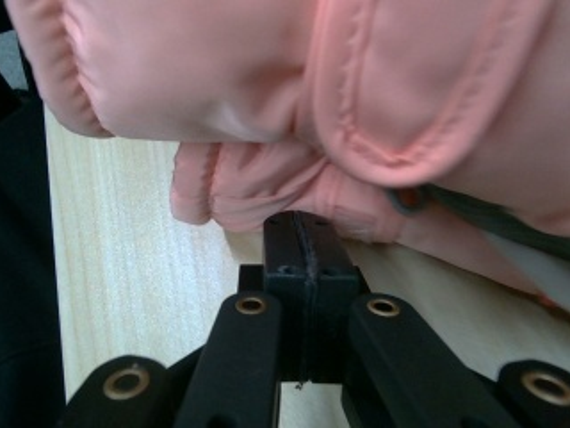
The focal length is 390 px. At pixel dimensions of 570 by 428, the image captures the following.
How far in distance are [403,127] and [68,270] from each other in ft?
0.419

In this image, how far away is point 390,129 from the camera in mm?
80

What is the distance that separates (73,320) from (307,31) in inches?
4.81

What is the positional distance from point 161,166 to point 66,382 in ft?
0.274

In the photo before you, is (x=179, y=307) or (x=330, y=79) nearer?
(x=330, y=79)

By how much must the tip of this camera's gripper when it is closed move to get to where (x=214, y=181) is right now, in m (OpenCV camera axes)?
(-0.021, -0.018, 0.001)

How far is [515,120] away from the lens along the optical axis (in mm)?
73

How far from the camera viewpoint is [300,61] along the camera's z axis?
7.7 centimetres

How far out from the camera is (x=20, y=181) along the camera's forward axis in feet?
0.826

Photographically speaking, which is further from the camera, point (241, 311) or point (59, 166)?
point (59, 166)

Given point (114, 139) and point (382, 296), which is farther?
point (114, 139)

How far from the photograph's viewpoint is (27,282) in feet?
0.721

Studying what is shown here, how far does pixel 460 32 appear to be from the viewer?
6.6 centimetres

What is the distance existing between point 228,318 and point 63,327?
0.097m

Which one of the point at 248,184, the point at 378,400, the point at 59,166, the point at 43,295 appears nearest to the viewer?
the point at 378,400

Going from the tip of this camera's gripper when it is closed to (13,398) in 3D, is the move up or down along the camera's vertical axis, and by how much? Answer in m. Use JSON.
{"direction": "down", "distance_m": 0.090}

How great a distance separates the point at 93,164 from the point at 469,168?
14.0 cm

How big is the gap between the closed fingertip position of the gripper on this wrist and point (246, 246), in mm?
22

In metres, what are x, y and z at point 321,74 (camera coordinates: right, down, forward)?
(0.007, -0.027, 0.076)

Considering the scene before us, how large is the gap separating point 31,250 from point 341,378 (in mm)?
225

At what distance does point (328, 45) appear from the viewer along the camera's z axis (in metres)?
0.073

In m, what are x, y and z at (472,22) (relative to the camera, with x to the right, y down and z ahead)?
(0.030, -0.031, 0.065)

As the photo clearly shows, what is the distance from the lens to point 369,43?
7.1cm

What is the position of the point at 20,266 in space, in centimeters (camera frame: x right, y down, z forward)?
(-16.2, 3.2, 22.3)

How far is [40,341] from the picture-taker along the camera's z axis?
0.205m

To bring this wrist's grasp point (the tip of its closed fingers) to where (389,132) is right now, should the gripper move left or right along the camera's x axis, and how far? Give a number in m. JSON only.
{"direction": "right", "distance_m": 0.021}

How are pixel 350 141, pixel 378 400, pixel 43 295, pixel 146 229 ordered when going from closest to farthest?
pixel 378 400 < pixel 350 141 < pixel 146 229 < pixel 43 295
